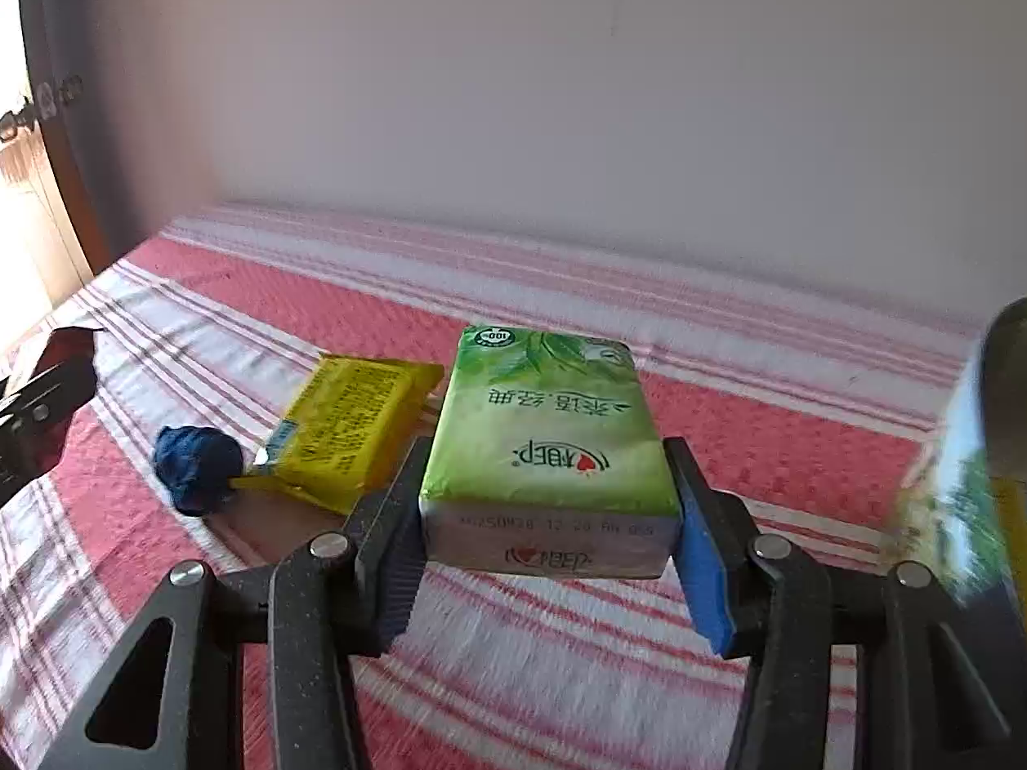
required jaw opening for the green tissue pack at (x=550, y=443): 4.9 centimetres
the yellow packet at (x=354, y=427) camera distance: 18.0 centimetres
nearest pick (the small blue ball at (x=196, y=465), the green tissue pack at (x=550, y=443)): the green tissue pack
